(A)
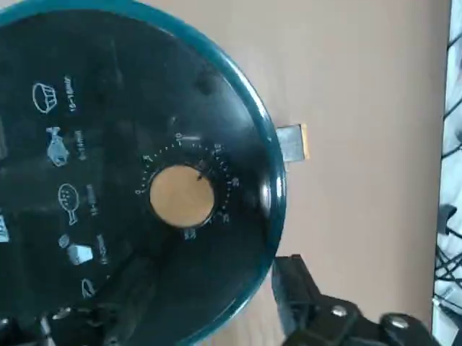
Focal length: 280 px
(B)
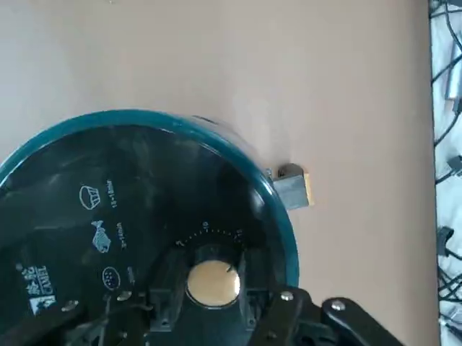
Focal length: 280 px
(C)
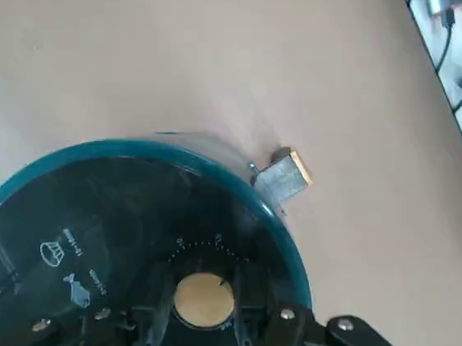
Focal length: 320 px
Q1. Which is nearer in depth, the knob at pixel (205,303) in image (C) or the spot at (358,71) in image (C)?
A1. The knob at pixel (205,303) in image (C) is closest.

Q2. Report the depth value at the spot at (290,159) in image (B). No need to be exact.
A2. The camera is 430 mm from the spot at (290,159) in image (B).

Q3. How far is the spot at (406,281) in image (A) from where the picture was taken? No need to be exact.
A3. The camera is 436 mm from the spot at (406,281) in image (A).

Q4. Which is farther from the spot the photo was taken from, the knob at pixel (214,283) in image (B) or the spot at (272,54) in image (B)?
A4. It's the spot at (272,54) in image (B).

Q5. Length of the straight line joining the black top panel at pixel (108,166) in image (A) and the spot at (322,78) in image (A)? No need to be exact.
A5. Roughly 336 mm in a straight line.

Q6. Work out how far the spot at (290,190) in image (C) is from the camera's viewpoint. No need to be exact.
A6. The depth is 298 mm.

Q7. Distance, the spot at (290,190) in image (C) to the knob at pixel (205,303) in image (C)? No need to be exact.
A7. About 167 mm, straight-line.

